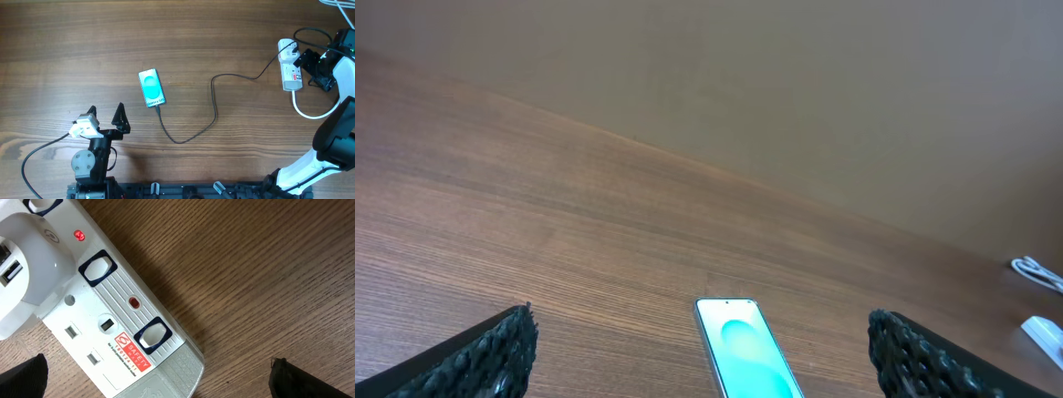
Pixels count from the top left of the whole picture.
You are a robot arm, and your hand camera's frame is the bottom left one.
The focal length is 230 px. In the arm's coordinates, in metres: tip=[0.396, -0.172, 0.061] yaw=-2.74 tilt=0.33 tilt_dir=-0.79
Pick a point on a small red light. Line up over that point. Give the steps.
Small red light: at (78, 235)
Where the gripper would land: (169, 330)
Gap right in the picture ≈ -0.057 m
Gap up in the picture ≈ 0.059 m
Picture right, in the arm's axes = (cos(yaw), sin(yaw)) = (cos(-2.74), sin(-2.74)) = (-0.920, -0.391)
Picture up, in the arm's axes = (-sin(yaw), cos(yaw)) = (0.391, -0.920)
Move = gap right × picture right + gap up × picture up = -0.057 × (-0.920, -0.391) + 0.059 × (0.391, -0.920) = (0.076, -0.032) m
New position = tip + move = (0.396, -0.172) + (0.076, -0.032) = (0.472, -0.204) m
Length of the move = √(0.076² + (-0.032)²) = 0.082 m
Lined up already (within 0.02 m)? 0.082 ≥ 0.02, so no
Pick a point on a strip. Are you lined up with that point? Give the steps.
Strip: at (147, 378)
Where the gripper would land: (169, 330)
Gap right in the picture ≈ -0.013 m
Gap up in the picture ≈ -0.030 m
Picture right, in the arm's axes = (cos(yaw), sin(yaw)) = (cos(-2.74), sin(-2.74)) = (-0.920, -0.391)
Picture up, in the arm's axes = (-sin(yaw), cos(yaw)) = (0.391, -0.920)
Move = gap right × picture right + gap up × picture up = -0.013 × (-0.920, -0.391) + (-0.030) × (0.391, -0.920) = (0.000, 0.033) m
New position = tip + move = (0.396, -0.172) + (0.000, 0.033) = (0.396, -0.139) m
Length of the move = √(0.000² + 0.033²) = 0.033 m
Lined up (within 0.02 m)? 0.033 ≥ 0.02, so no
